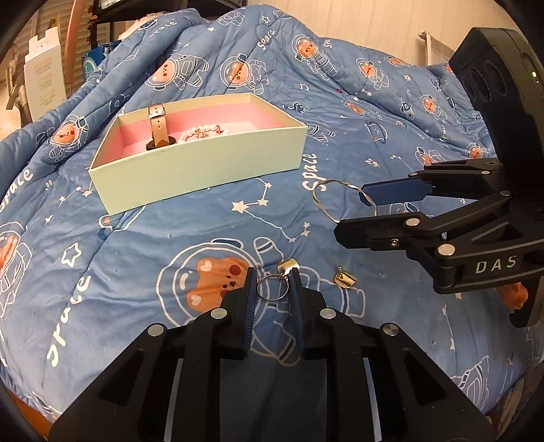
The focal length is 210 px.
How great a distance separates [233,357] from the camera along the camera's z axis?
0.219 ft

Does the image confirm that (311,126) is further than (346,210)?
Yes

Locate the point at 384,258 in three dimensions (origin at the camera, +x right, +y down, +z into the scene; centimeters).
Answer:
(8.9, 3.0, 14.6)

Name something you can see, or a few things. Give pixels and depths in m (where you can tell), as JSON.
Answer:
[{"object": "gold charm", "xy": [288, 265]}, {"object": "thin hoop earring", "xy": [272, 288]}, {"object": "pale green box", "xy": [204, 167], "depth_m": 0.164}]

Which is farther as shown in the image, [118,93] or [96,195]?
[118,93]

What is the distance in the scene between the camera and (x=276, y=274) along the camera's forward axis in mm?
129

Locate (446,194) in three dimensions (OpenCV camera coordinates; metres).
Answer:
(0.131, -0.019, 0.114)

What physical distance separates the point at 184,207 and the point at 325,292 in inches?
4.86

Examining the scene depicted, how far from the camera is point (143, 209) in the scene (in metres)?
0.153

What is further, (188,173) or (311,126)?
(311,126)

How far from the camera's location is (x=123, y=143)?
0.225m

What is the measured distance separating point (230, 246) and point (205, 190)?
0.066 metres

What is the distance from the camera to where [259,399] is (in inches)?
2.78

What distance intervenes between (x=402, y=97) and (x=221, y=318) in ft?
2.153

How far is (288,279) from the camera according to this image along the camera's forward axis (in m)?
0.122

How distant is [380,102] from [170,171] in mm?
561

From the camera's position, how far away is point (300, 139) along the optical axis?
7.52 inches

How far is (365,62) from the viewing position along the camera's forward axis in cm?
41.6
